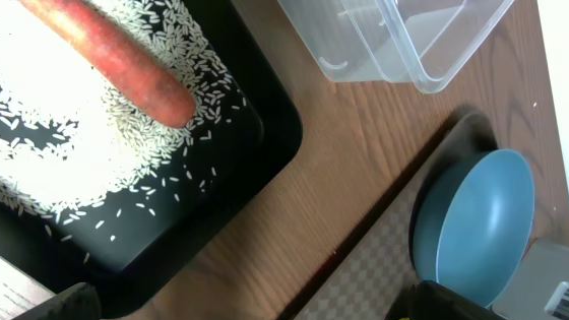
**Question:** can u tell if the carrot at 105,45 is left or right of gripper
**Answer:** left

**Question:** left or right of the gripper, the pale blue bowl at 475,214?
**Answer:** right

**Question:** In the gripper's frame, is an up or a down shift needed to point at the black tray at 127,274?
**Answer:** down

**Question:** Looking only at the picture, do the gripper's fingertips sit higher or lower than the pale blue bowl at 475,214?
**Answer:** lower

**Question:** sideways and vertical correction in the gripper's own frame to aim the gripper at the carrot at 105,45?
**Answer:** left: 82 mm / up: 61 mm

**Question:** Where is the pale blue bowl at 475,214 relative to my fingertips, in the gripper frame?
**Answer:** right: 289 mm / down: 154 mm / forward: 299 mm

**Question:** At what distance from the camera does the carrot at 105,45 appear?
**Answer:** about 181 mm

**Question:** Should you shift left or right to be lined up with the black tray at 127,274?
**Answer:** left

